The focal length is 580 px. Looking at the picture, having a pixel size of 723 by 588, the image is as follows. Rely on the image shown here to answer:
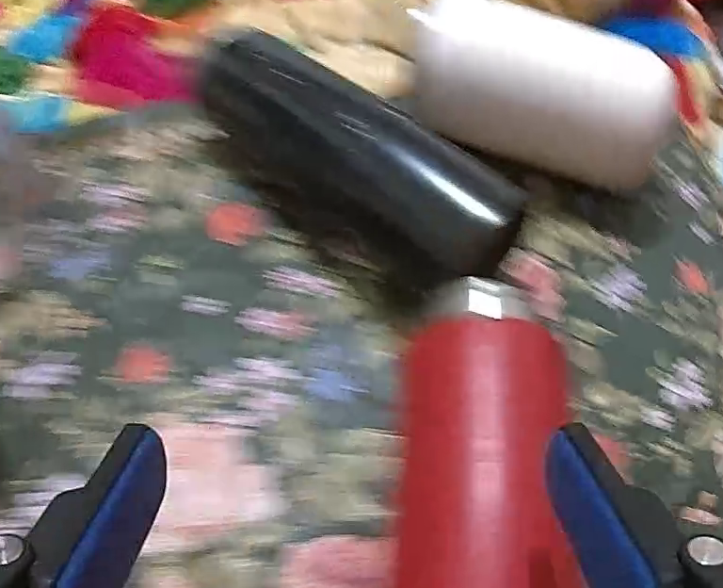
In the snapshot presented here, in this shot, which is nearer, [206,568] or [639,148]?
[206,568]

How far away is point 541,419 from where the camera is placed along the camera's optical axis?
0.158 m

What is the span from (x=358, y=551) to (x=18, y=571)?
135 mm

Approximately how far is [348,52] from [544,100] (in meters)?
0.364

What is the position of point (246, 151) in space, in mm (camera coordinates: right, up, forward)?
(-57, 70, 277)

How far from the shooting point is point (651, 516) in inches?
3.23

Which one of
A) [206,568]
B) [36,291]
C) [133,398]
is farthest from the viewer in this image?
[36,291]

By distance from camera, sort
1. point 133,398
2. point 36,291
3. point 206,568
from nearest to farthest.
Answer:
point 206,568 → point 133,398 → point 36,291

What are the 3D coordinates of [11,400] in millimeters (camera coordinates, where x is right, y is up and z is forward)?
(-148, -46, 211)

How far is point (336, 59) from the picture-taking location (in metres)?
0.551

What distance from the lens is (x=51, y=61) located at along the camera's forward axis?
59.0cm

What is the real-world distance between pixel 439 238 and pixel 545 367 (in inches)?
2.49

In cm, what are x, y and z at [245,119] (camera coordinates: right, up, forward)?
(-5.5, 8.3, 26.4)

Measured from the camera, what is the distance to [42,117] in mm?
473

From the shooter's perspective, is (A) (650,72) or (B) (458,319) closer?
(B) (458,319)

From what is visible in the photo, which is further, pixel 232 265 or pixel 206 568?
pixel 232 265

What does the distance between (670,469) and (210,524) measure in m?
0.177

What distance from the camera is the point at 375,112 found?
24.0 centimetres

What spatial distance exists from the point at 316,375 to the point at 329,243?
0.226 feet

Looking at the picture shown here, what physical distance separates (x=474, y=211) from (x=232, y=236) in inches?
4.72

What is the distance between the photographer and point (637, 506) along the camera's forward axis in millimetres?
84

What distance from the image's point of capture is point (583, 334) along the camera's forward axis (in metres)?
0.242

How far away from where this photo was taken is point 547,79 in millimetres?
256
